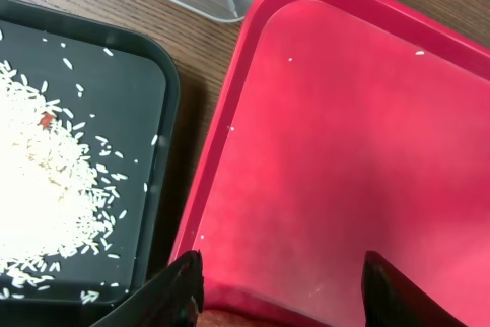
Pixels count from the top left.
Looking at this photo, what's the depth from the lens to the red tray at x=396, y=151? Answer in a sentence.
The depth is 0.250 m.
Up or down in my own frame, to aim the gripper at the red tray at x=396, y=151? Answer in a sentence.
Go down.
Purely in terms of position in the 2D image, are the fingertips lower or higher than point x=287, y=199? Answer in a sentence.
The fingertips are lower in the 2D image.
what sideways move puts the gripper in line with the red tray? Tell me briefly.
0.086 m right, approximately.
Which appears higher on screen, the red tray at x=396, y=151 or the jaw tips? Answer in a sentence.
The red tray at x=396, y=151 is higher in the photo.
